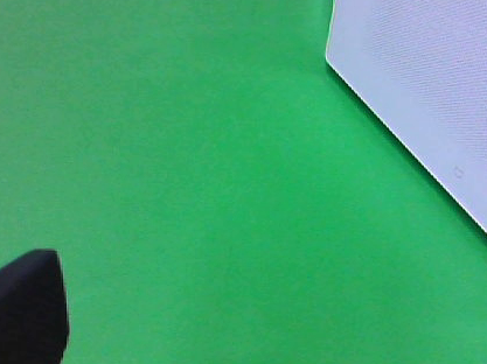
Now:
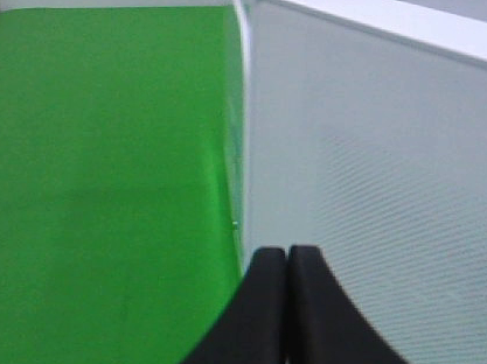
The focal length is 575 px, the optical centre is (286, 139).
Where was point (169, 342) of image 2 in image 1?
[280, 34]
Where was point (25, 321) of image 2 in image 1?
[187, 2]
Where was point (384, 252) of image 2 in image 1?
out of view
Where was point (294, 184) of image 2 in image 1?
out of view
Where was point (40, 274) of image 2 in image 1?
out of view
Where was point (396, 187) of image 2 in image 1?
out of view
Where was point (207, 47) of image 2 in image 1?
out of view
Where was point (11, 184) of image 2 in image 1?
out of view
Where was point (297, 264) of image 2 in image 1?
on the gripper
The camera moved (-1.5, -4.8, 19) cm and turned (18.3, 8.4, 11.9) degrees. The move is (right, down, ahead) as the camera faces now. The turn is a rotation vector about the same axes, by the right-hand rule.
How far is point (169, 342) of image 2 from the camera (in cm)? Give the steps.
In image 1: (280, 34)
Lens distortion: small
Corrected for the turn = (280, 34) rotated by (-18.3, -8.4, -11.9) degrees = (193, 231)
Parallax in y = 231 - 342 = -111 px
Pixels from centre = 231 - 139 = 92 px
Depth = (focal length * move down - pixels from centre * move ahead) / parallax = (575 * (-4.8) - 92 * 19) / (-111) = (-2760 - 1748) / (-111) = -4508 / (-111) = 40.6 cm
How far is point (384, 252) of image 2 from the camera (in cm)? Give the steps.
In image 1: out of view, so can't triangulate
Depth ≈ 22.8 cm
